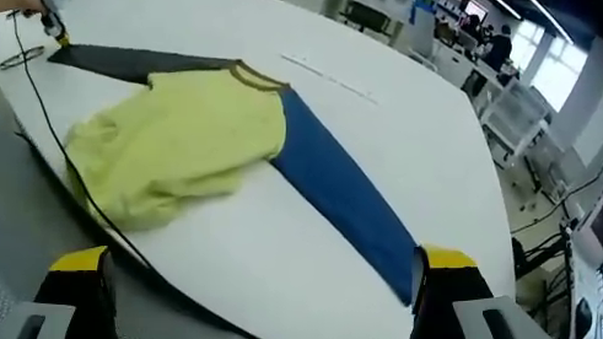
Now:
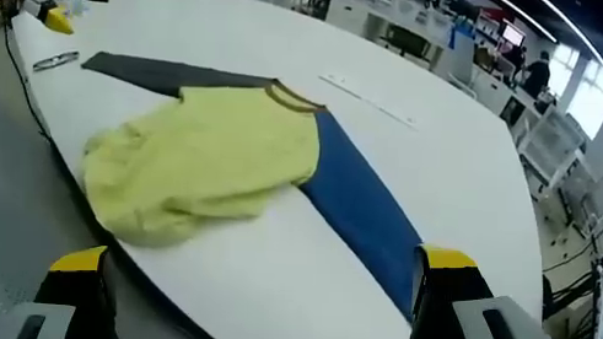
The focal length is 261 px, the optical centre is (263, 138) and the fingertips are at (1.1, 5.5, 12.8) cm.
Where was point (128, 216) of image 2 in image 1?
[114, 203]
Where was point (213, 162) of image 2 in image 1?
[187, 145]
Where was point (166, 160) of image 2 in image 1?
[142, 146]
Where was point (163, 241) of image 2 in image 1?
[149, 223]
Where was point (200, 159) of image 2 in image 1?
[175, 142]
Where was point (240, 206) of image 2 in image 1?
[217, 185]
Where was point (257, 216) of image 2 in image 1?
[234, 193]
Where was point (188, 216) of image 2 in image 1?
[170, 198]
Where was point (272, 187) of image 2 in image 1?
[244, 164]
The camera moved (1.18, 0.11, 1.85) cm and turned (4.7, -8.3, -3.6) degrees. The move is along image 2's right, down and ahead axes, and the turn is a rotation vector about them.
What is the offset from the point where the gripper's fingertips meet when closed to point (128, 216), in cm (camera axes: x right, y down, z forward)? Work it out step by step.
In image 1: (114, 203)
Lens distortion: too large to triangulate
Depth by eye ≈ 25.2 cm
Right of the camera ≈ -15.0 cm
Down from the camera ≈ 8.7 cm
From the fingertips = (right, down, depth) − fingertips = (-15.0, 8.7, 25.2) − (1.1, 5.5, 12.8) = (-16.1, 3.2, 12.4) cm
Would closing now pinch that exact spot? no
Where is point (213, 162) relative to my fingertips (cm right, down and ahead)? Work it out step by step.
In image 1: (187, 145)
Lens distortion: too large to triangulate
Depth by eye ≈ 35.1 cm
Right of the camera ≈ -6.9 cm
Down from the camera ≈ 3.4 cm
From the fingertips = (right, down, depth) − fingertips = (-6.9, 3.4, 35.1) − (1.1, 5.5, 12.8) = (-8.0, -2.1, 22.3) cm
Would closing now pinch that exact spot? no
